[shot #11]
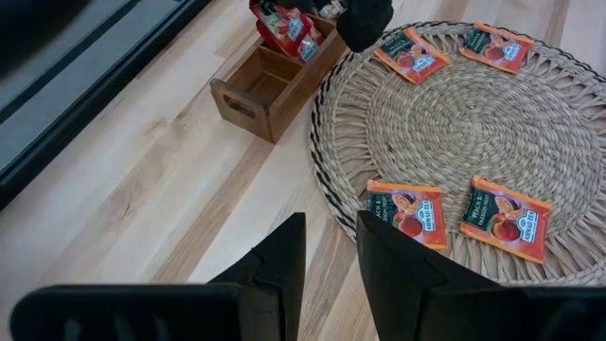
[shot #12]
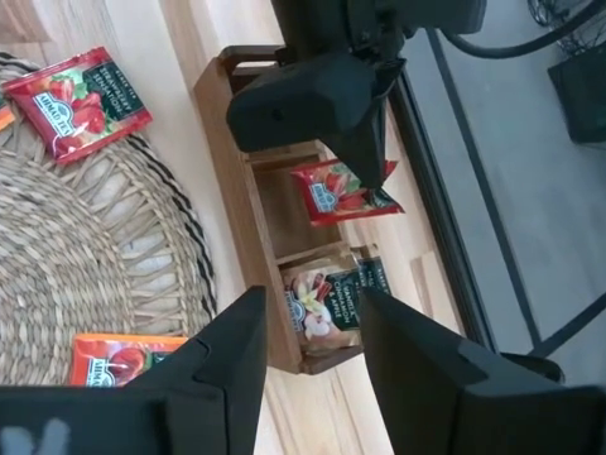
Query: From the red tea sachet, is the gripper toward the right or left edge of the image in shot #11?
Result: left
